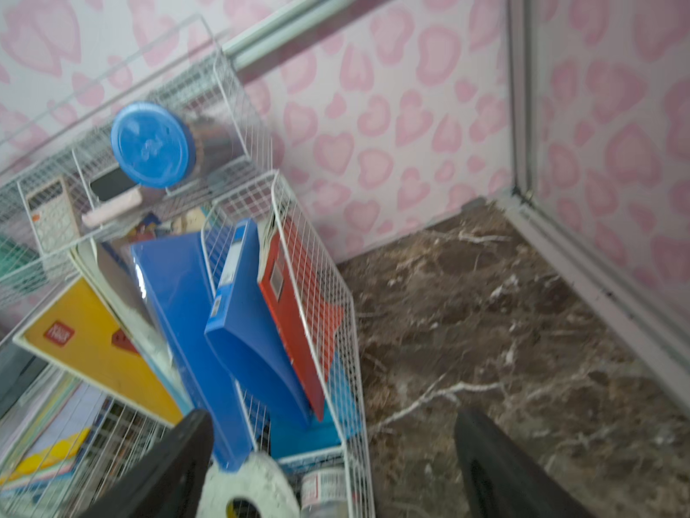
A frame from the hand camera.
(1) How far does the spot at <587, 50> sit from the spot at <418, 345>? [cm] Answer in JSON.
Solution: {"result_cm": 39.1}
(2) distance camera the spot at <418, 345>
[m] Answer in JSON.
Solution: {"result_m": 0.408}
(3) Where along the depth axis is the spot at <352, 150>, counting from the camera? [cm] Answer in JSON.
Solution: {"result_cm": 50.4}
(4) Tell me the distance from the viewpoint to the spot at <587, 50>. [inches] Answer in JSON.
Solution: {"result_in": 14.1}
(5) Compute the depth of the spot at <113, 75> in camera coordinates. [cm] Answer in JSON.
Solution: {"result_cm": 40.3}
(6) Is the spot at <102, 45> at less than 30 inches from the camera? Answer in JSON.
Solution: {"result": true}
